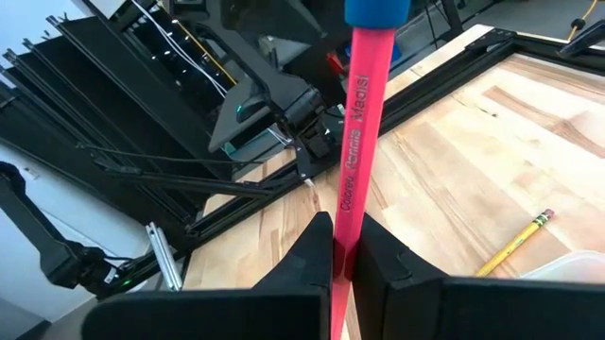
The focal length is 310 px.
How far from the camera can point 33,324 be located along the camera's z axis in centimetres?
321.1

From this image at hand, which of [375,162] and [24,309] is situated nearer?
[375,162]

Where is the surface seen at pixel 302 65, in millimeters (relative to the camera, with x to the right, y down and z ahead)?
(-15, -285, 825)

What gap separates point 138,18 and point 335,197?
11.434ft

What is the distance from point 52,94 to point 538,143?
298.2cm

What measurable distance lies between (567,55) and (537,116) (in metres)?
0.104

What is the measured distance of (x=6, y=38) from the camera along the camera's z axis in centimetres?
229.0

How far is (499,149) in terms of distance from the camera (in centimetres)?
38.7

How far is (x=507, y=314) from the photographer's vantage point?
3.5 cm

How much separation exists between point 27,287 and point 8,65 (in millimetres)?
2099

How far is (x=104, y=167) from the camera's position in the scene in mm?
543

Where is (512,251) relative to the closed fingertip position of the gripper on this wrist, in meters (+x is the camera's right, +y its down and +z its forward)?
(0.186, 0.059, 0.182)

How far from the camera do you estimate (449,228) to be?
34.9cm

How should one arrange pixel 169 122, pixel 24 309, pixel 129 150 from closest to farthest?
pixel 129 150 → pixel 169 122 → pixel 24 309

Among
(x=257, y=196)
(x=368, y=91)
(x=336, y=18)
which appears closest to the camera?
(x=368, y=91)

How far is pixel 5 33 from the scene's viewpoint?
229.5cm

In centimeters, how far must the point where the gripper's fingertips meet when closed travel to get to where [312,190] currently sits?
45.9

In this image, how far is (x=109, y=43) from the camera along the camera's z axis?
2.651 metres

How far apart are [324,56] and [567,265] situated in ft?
2.433

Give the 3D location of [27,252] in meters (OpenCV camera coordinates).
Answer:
(-2.534, 0.740, 2.742)

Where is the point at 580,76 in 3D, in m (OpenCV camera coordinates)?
(0.357, -0.123, 0.396)

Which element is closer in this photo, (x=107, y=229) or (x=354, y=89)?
(x=354, y=89)

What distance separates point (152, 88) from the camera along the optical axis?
2.888 metres

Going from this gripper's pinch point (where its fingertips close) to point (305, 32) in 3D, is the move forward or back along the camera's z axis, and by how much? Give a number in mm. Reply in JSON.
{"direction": "forward", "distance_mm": 91}

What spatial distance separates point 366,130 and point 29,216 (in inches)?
32.62

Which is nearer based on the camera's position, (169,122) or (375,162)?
(375,162)

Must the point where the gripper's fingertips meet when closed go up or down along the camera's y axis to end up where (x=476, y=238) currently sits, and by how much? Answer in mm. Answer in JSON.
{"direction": "down", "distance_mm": 53}
